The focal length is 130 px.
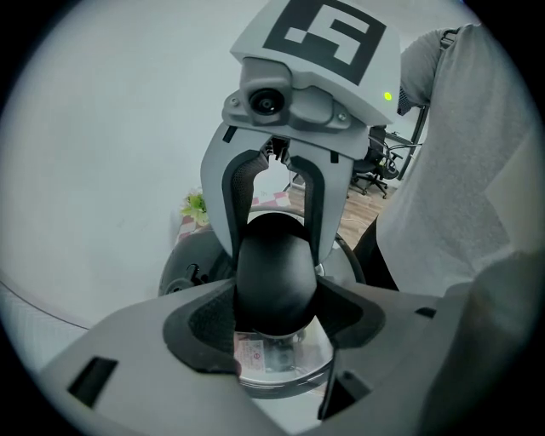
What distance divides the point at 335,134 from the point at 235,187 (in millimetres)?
80

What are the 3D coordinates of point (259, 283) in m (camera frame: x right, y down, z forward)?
(-0.012, 0.054, 0.094)

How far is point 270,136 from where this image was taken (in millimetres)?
75

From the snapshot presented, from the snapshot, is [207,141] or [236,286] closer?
[236,286]

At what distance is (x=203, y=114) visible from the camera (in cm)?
51.7

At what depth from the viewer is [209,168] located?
82mm

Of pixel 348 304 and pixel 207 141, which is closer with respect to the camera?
pixel 348 304

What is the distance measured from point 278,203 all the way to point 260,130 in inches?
24.10

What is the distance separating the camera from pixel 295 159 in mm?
80

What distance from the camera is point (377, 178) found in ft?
6.545

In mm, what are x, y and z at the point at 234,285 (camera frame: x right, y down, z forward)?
(-33, 58, 96)

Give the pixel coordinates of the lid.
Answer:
[281, 369]

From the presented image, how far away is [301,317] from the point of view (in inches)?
3.24

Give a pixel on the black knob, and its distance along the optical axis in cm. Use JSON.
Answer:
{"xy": [272, 265], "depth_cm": 10.0}

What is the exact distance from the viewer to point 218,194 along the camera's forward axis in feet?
0.287

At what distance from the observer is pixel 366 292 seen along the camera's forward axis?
0.065 m

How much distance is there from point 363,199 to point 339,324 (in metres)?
2.256

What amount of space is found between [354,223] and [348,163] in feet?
5.767
